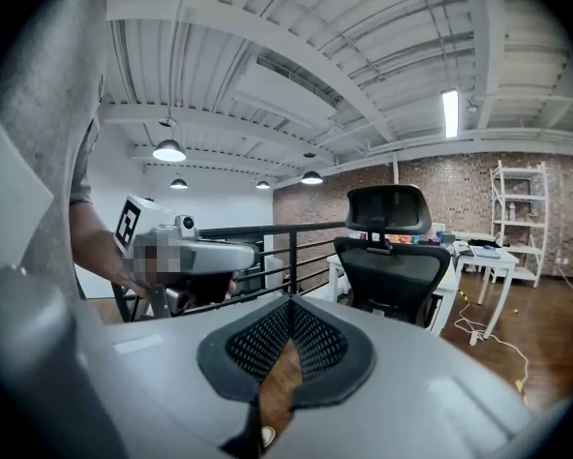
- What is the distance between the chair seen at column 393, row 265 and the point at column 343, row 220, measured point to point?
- 13.0 feet
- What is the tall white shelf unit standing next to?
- It is standing next to the brick wall.
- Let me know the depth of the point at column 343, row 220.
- 14.0 feet
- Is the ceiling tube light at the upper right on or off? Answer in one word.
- On
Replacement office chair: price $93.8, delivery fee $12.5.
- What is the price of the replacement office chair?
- $93.8
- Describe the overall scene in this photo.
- A wide-angle view shows an office-like room with a brick wall, a white beamed ceiling and hanging lamps. A black office chair stands by white desks, with a white shelf unit further back. At the left, a person's arm is next to a grey device with a black-and-white marker, and part of a gripper fills the foreground.
